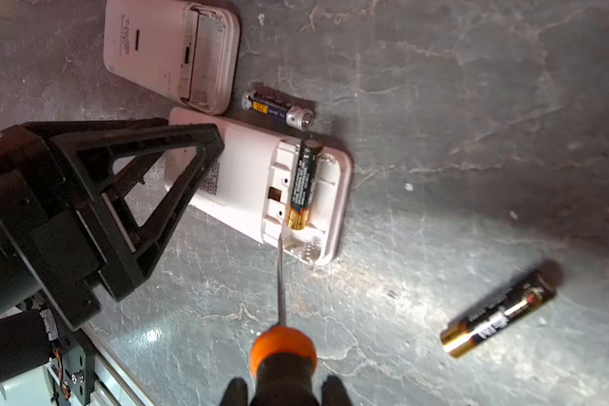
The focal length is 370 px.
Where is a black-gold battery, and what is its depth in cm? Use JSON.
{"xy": [530, 292], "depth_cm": 12.4}
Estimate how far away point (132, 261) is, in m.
0.16
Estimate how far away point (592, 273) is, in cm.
12.0
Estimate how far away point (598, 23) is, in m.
0.11
